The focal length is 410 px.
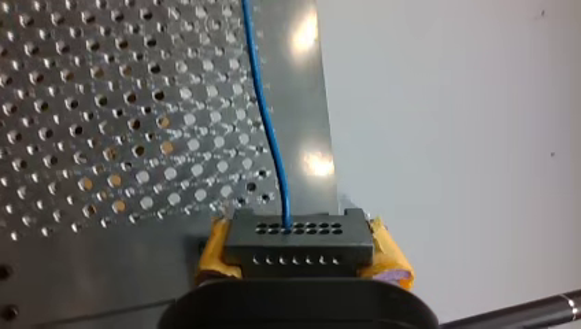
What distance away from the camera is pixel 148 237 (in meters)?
0.315

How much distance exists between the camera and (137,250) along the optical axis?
31.3cm

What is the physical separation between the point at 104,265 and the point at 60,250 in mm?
32

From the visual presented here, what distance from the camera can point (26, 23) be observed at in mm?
289

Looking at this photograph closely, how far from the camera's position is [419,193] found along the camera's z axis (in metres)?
0.406

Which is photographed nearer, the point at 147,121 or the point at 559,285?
the point at 147,121

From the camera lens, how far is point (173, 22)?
0.311 metres

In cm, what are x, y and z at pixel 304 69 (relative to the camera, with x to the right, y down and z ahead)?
(1.0, -8.7, 33.6)

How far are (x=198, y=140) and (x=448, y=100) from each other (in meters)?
0.245

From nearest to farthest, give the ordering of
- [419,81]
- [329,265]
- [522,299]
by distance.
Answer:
1. [329,265]
2. [419,81]
3. [522,299]

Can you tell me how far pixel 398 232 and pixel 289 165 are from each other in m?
0.141

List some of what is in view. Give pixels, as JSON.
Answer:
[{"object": "black connector", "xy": [299, 239]}]

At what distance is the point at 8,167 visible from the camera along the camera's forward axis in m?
0.291

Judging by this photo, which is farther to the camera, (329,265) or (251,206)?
(251,206)

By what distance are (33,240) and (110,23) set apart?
0.165m

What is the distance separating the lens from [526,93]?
0.425 m

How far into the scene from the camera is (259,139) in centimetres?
33.0

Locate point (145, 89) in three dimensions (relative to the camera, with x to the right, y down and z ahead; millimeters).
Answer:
(-109, -64, 308)
